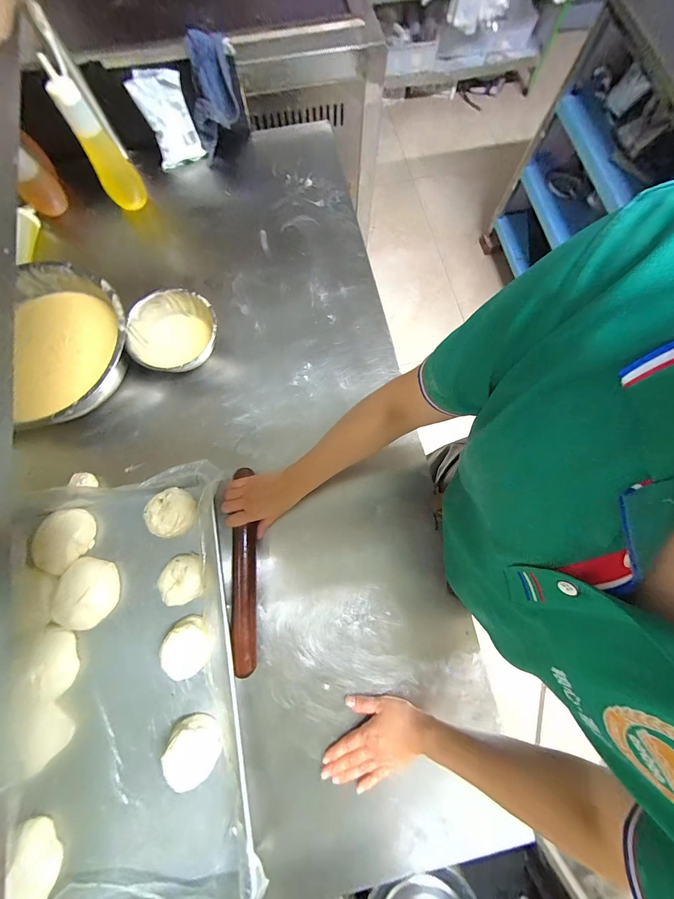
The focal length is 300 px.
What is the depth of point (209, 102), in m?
0.645
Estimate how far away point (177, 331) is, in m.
0.541
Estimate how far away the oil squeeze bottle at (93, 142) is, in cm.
59.5
